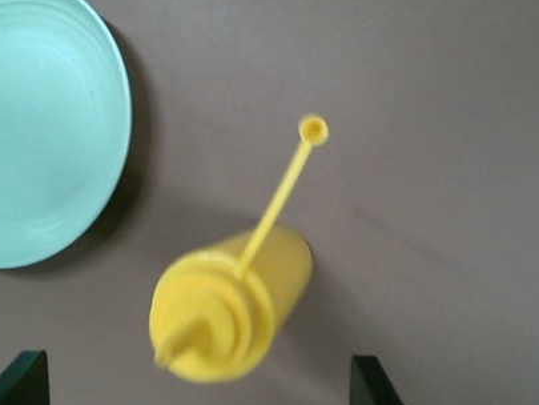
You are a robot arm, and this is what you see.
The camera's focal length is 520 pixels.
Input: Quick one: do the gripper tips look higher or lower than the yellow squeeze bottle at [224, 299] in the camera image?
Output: The gripper tips are lower in the camera image.
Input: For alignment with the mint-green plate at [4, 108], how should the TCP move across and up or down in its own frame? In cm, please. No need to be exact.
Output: Move the gripper 15 cm left and 9 cm up.
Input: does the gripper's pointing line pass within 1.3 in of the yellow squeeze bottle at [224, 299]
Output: Yep.
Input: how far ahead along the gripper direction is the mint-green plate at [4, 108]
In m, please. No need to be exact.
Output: Estimated 0.21 m.
